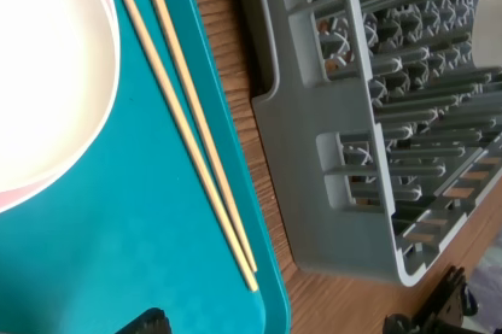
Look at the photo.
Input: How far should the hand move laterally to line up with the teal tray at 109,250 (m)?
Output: 0.100 m to the left, approximately.
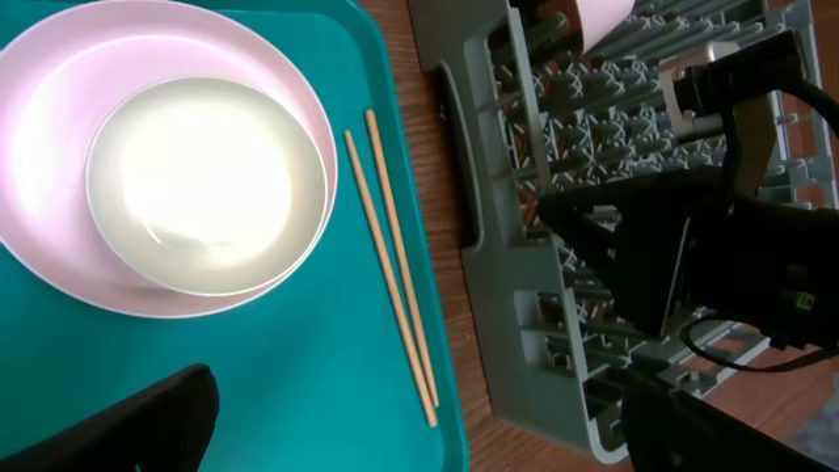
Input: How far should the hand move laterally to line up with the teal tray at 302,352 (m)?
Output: 0.081 m to the left, approximately.
